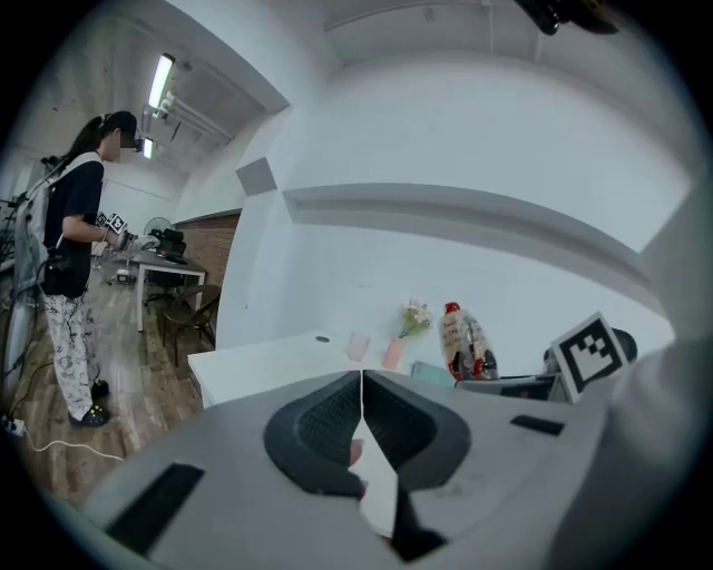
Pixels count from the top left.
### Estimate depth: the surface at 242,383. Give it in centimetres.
31.6 cm

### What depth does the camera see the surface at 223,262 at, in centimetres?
146.6 cm

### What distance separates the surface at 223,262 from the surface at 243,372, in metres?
1.623 m

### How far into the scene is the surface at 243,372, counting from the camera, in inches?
14.0 in

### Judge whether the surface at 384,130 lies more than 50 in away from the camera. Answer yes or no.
No

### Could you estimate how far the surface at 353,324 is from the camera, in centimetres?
79.2 cm

